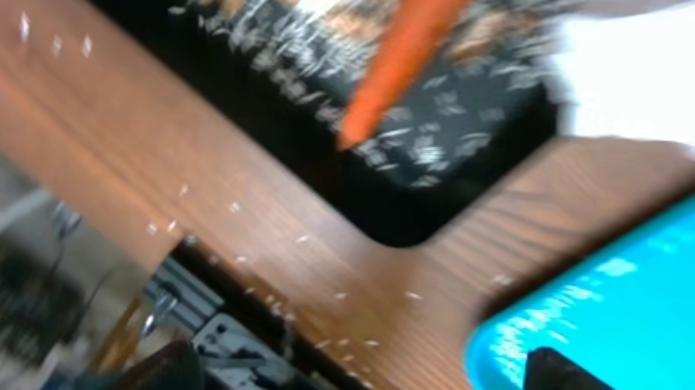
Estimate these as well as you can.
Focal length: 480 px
What's the depth of the point at column 187, row 223 in this frame? In cm, please. No need to be exact. Tell me briefly.
=> 34 centimetres or so.
Let me know the depth of the point at column 129, row 8. In cm, please. No need to be exact. Answer in a sentence.
=> The depth is 24 centimetres.
I'd like to know the distance between the point at column 33, row 240 and the point at column 58, row 212. In cm, please. No need to be exact. Answer in a sentence.
=> That's roughly 18 centimetres.
